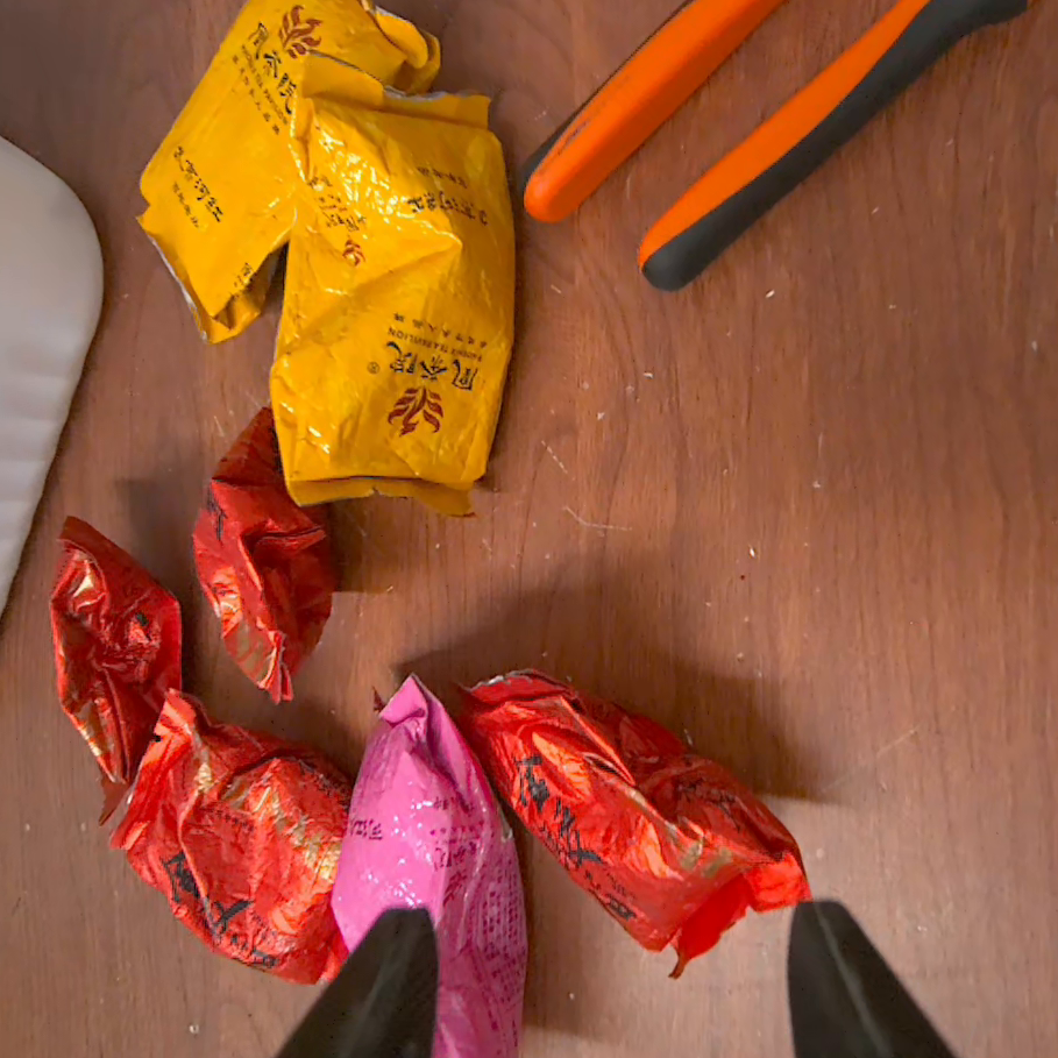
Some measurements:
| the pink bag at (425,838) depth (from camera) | 19.0 centimeters |
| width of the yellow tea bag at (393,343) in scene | 6.1 centimeters |
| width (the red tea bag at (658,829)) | 4.1 centimeters |
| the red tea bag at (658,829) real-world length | 7.7 centimeters |
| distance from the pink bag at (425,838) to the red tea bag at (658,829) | 5.8 centimeters |
